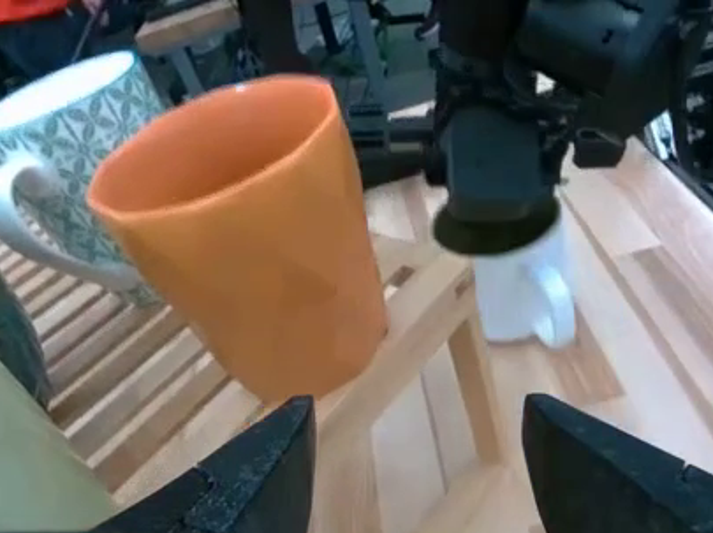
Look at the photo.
If the arm swaps the places of the orange mug and the handle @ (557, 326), which way does the orange mug travel in the image, right or left?
right
With two side-by-side cameras at this spot, which would have the smaller pixel offset between views: the orange mug or the handle?
the handle
To push the handle toward the orange mug, should I put my hand on the right or left side of the handle, as seen from the camera?
right
Raising the minimum range of a depth filter until one of the orange mug or the handle is dropped, which goes first?
the orange mug
